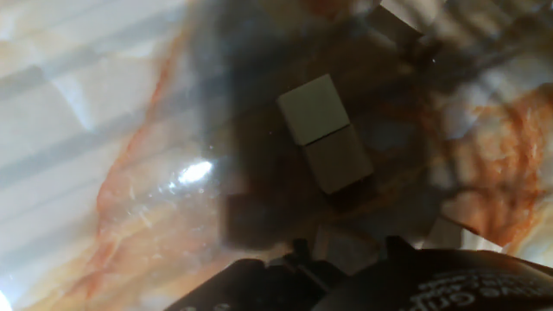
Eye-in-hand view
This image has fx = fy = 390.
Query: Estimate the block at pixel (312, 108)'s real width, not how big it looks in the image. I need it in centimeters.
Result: 3.1 centimeters
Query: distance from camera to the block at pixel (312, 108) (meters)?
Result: 0.210 meters
